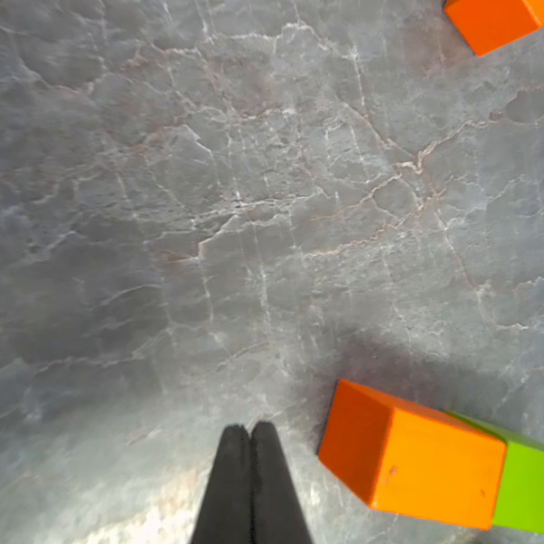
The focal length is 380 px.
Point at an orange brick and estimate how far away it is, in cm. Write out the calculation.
Pixel: (413, 462)
Edge pixels: (325, 432), (497, 490)
Size in pixels = √((497 − 325)² + (490 − 432)²) = 182 px
Actual size ≈ 6.4 cm
Distance = focal length × actual size ÷ size in pixels = 380 × 6.4 ÷ 182 = 13.4 cm
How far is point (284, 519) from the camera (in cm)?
6.7
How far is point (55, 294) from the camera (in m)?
0.112
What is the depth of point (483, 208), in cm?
18.4
